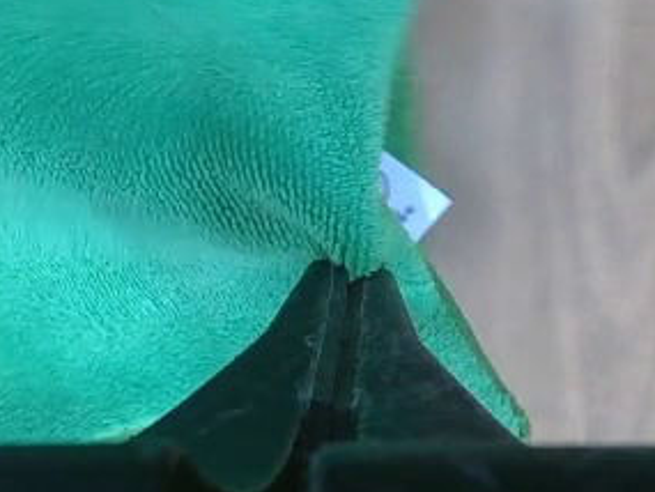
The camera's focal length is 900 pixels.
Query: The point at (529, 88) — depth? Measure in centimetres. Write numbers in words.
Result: Eighteen centimetres
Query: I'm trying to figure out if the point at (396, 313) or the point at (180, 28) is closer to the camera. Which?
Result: The point at (396, 313)
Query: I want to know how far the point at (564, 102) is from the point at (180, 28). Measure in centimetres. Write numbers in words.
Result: Eight centimetres
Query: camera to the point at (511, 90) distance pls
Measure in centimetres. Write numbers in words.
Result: Eighteen centimetres
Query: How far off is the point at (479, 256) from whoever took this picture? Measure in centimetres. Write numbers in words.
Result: Twenty centimetres
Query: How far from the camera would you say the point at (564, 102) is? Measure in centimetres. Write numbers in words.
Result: Eighteen centimetres
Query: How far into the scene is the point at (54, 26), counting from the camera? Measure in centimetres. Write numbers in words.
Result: Sixteen centimetres
